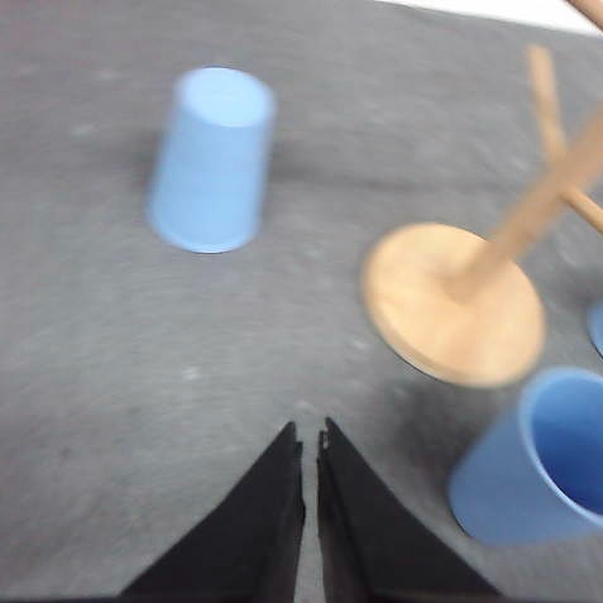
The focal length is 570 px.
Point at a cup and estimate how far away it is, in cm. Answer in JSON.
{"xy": [575, 464], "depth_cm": 34.6}
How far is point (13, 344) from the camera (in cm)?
35.7
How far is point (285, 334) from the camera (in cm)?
41.2
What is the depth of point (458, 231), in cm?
49.9
